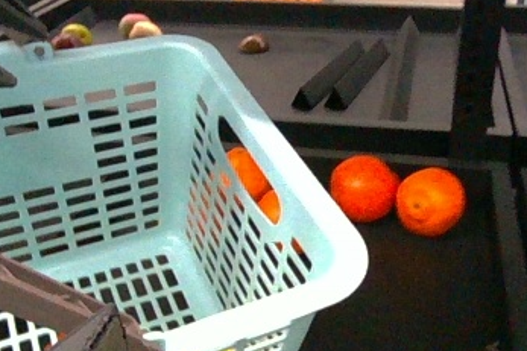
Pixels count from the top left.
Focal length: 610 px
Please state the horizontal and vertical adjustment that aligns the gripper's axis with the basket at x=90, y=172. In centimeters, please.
19.0 cm left, then 16.8 cm down.
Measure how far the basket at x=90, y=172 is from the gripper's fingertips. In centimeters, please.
~43.5 cm.
